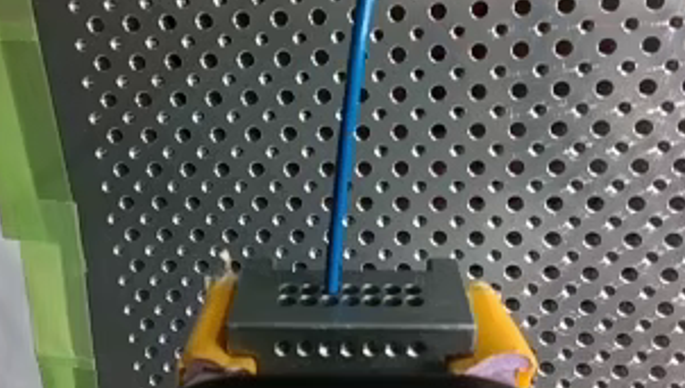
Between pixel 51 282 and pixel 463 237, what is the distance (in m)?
0.254

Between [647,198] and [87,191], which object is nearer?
[647,198]

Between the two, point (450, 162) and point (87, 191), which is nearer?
point (450, 162)

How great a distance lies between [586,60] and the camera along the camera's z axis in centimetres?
33.5

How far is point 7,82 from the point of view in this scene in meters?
0.384

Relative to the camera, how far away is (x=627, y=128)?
0.343 m

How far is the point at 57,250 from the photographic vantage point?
0.416 m

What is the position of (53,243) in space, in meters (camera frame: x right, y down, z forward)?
(-0.175, 0.030, 0.415)

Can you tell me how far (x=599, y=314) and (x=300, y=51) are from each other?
0.217 meters

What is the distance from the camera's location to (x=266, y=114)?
1.214ft

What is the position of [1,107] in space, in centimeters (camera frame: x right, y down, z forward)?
(-19.4, -4.9, 39.0)

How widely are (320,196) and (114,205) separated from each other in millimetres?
123

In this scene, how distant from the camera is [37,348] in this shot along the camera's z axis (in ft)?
1.454

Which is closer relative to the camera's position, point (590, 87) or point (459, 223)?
point (590, 87)

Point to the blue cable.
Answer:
(345, 128)

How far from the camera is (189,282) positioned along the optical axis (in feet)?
1.354

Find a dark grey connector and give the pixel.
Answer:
[352,307]

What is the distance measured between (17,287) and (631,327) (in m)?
0.368

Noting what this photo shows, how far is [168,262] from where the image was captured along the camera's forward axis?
0.411 m
